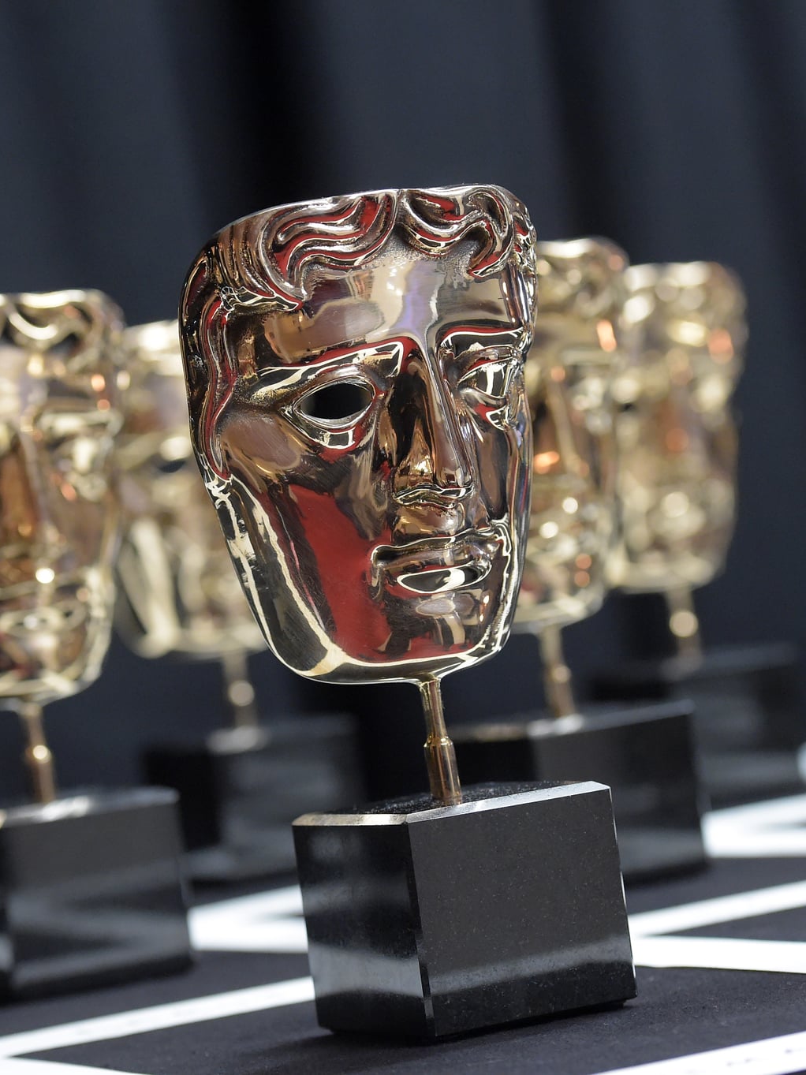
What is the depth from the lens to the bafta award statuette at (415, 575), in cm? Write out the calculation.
Edges: (340, 194), (452, 1036)
Actual size across the view ≈ 25.5 cm
Apparent size = sqrt((452 - 340)^2 + (1036 - 194)^2) = 849 px
Focal length ≈ 4160 px
Depth = focal length * actual size / apparent size = 4160 * 25.5 / 849 = 124.9 cm
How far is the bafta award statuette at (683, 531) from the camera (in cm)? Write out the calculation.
Edges: (709, 261), (709, 794)
Actual size across the view ≈ 23.1 cm
Apparent size = 794 - 261 = 533 px
Depth = focal length * actual size / apparent size = 4160 * 23.1 / 533 = 180.3 cm
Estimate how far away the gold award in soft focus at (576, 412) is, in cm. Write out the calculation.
Edges: (581, 238), (561, 626)
Actual size across the view ≈ 14.6 cm
Apparent size = sqrt((581 - 561)^2 + (626 - 238)^2) = 389 px
Depth = focal length * actual size / apparent size = 4160 * 14.6 / 389 = 156.1 cm
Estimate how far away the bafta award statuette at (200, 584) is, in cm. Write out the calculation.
Edges: (130, 327), (345, 806)
Actual size across the view ≈ 22.2 cm
Apparent size = sqrt((345 - 130)^2 + (806 - 327)^2) = 525 px
Depth = focal length * actual size / apparent size = 4160 * 22.2 / 525 = 175.9 cm
